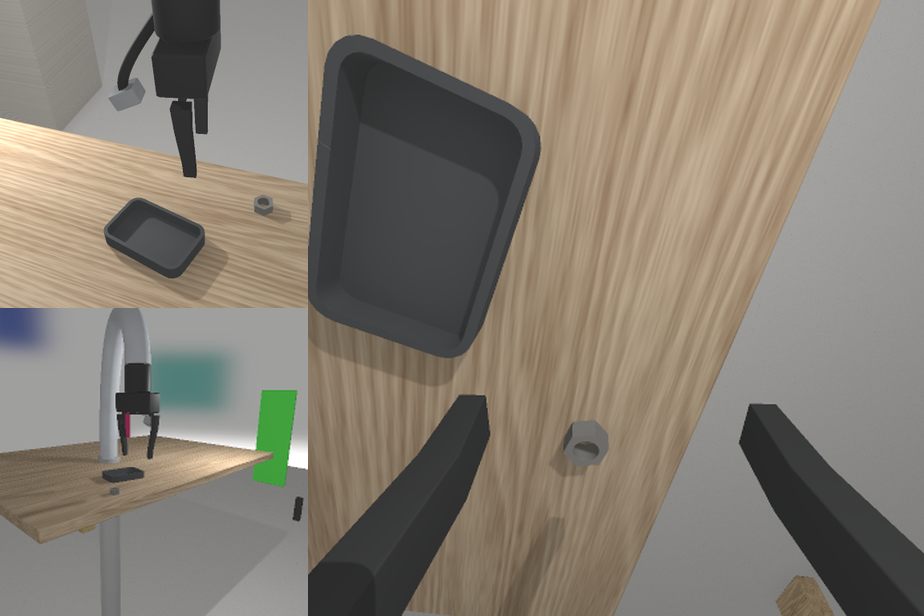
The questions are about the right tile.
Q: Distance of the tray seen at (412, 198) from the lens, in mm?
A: ~156 mm
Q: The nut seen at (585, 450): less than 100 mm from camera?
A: no
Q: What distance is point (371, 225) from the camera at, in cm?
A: ~15.9 cm
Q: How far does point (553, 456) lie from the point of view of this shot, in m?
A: ~0.235 m
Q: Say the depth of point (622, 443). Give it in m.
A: ~0.234 m
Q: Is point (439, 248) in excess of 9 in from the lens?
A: no
